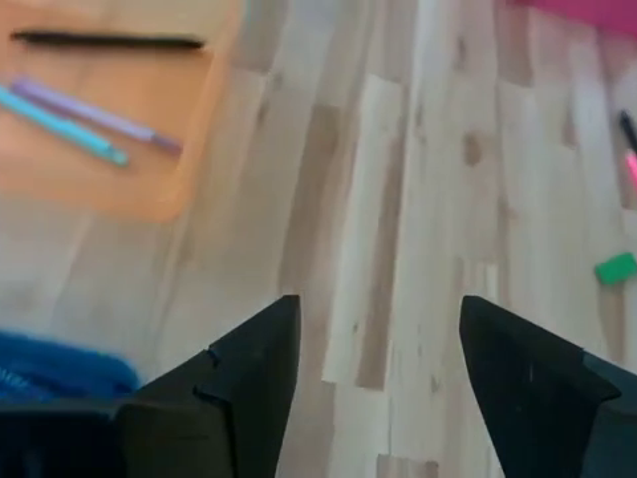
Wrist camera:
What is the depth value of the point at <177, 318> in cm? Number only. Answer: 29.5
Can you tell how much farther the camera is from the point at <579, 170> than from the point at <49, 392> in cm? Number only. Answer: 14.3
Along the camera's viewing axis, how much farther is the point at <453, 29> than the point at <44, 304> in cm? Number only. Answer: 16.7
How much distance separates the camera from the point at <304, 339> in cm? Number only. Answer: 30.2
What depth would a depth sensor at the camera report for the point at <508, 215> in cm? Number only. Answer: 37.0
